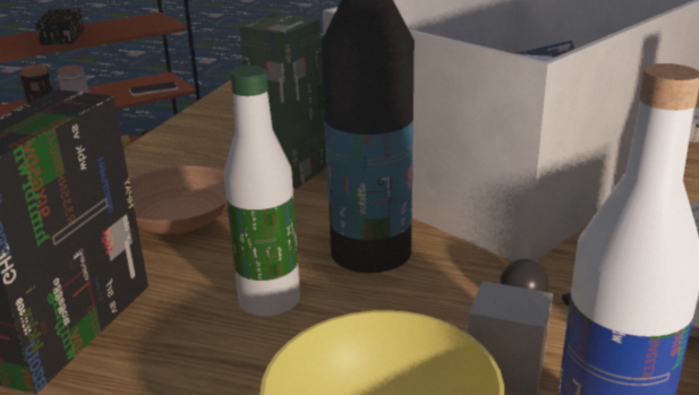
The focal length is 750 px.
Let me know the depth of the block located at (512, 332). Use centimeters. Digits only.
59
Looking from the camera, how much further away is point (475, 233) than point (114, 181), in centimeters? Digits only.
12
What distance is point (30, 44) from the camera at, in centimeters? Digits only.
225
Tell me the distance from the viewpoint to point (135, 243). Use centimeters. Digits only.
74
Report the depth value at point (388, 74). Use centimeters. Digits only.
69
